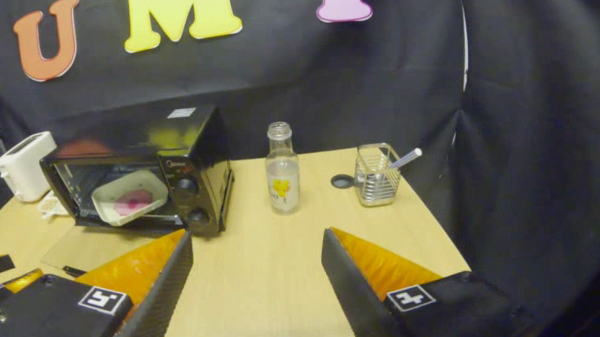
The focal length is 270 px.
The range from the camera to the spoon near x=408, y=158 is sixteen inches.
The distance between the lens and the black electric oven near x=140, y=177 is nineteen inches.
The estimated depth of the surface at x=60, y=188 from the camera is fourteen inches.
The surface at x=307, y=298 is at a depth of thirteen inches.
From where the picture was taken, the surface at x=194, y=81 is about twenty-five inches away.
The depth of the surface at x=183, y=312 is twelve inches.
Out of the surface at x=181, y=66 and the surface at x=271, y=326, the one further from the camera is the surface at x=181, y=66.
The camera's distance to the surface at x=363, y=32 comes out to twenty-four inches.
